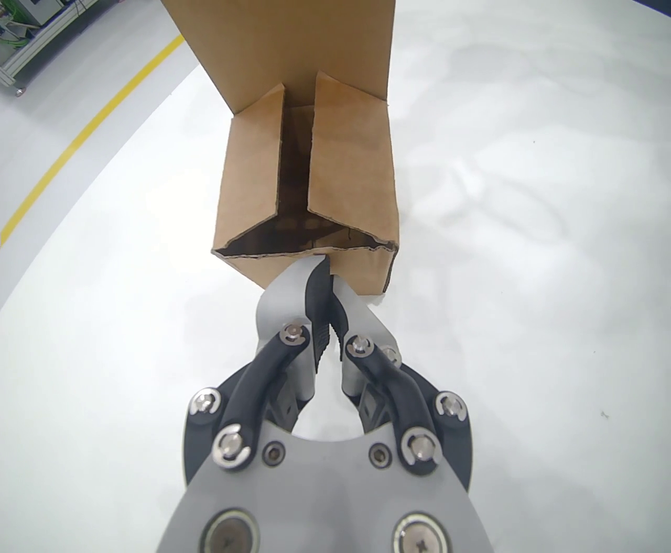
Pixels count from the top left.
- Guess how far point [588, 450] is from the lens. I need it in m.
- Point [588, 450] sits about 0.135 metres away.
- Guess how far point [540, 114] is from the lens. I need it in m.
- Point [540, 114] sits about 0.205 metres away.
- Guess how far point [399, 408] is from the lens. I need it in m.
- Point [399, 408] sits about 0.067 metres away.
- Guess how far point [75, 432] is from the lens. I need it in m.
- Point [75, 432] sits about 0.179 metres away.
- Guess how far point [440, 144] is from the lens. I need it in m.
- Point [440, 144] sits about 0.209 metres away.
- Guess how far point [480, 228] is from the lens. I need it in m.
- Point [480, 228] sits about 0.185 metres away.
